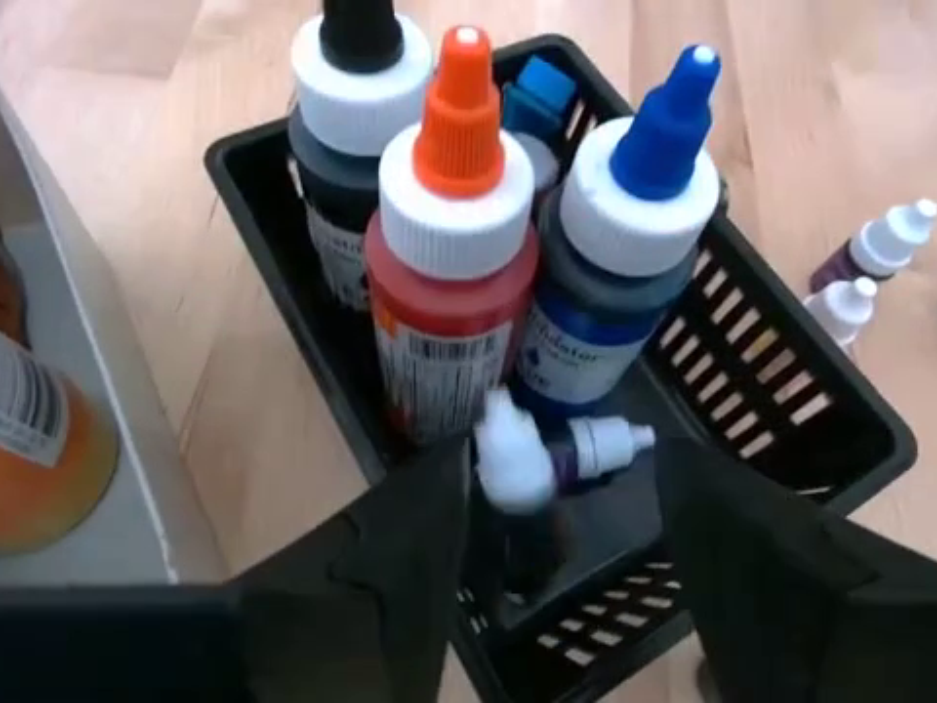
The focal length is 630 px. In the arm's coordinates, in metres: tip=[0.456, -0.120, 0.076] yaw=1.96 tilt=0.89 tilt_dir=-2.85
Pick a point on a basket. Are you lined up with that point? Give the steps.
Basket: pixel (744, 381)
Where the gripper would land if it went straight down: (512, 564)
Error right in the picture: about 0.062 m
Error up in the picture: about 0.045 m
Picture right, in the arm's axes = (cos(yaw), sin(yaw)) = (cos(1.96), sin(1.96)) = (-0.379, 0.925)
Picture up, in the arm's axes = (-sin(yaw), cos(yaw)) = (-0.925, -0.379)
Move = error right * picture right + error up * picture up = 0.062 * (-0.379, 0.925) + 0.045 * (-0.925, -0.379) = (-0.065, 0.040) m
New position = tip + move = (0.456, -0.120) + (-0.065, 0.040) = (0.391, -0.080) m
Distance to move = sqrt((-0.065)^2 + 0.040^2) = 0.076 m
Lined up (within 0.02 m)? 0.076 >= 0.02, so no
